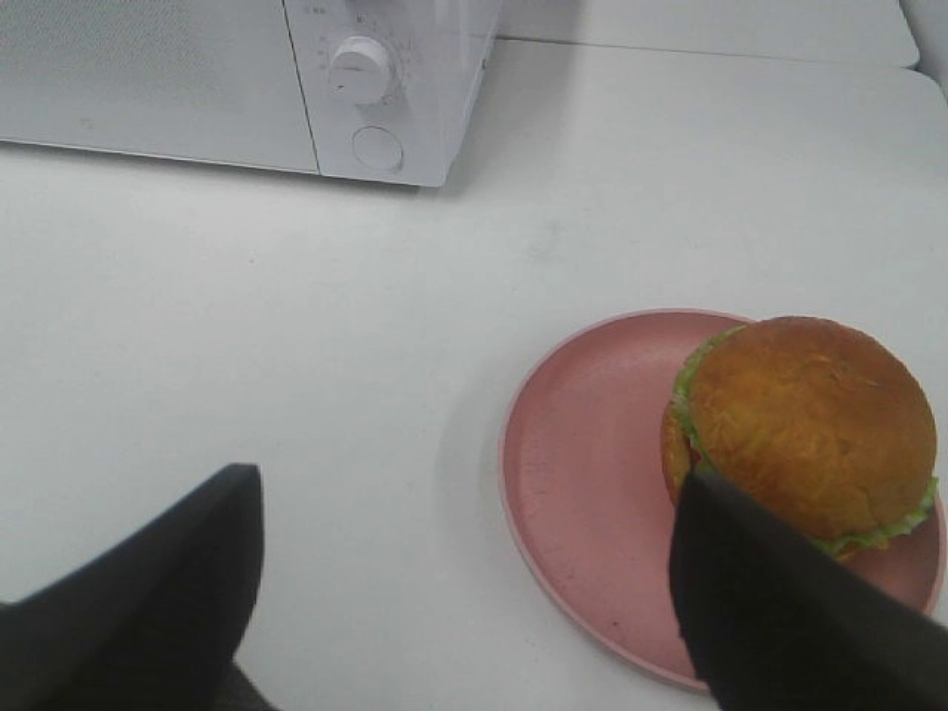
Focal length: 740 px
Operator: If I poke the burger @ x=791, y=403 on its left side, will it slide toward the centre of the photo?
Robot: No.
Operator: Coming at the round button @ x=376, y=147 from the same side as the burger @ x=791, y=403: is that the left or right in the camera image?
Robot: Right.
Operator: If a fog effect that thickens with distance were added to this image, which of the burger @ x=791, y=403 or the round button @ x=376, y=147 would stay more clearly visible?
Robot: The burger.
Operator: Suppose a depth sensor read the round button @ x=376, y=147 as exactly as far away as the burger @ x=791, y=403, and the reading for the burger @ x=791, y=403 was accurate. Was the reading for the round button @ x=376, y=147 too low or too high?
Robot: Too low.
